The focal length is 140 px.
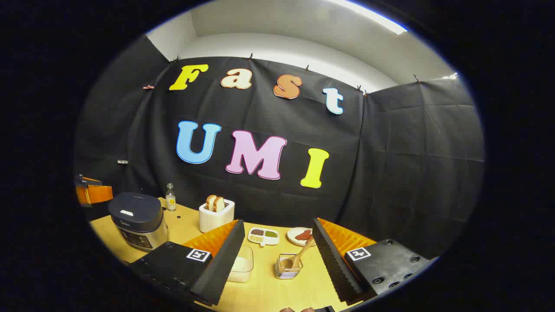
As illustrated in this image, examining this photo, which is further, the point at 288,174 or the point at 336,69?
the point at 336,69

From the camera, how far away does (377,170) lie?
837 mm

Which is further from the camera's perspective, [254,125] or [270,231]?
[254,125]

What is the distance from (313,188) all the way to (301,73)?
3.597 feet

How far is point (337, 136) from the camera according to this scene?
1027 mm

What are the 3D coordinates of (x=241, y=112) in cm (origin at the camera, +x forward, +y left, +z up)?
(89.1, 25.3, 36.7)

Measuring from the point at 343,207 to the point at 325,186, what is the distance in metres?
0.30

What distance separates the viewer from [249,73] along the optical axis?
0.91 metres

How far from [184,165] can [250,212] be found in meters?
0.59

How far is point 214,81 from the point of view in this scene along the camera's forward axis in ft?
2.70

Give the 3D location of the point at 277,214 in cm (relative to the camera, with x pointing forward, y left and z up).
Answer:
(91.2, 0.5, -44.2)

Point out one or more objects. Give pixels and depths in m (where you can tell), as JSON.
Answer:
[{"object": "bottle", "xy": [171, 197], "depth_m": 0.602}, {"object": "rice cooker", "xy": [138, 220]}]

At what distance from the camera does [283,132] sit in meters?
0.94

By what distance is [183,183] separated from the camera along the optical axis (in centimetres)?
78.6

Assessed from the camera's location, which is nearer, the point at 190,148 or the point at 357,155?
the point at 190,148

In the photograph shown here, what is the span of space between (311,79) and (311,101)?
11.04 inches

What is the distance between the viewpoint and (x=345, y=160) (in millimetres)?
1030

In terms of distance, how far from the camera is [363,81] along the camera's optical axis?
1150mm
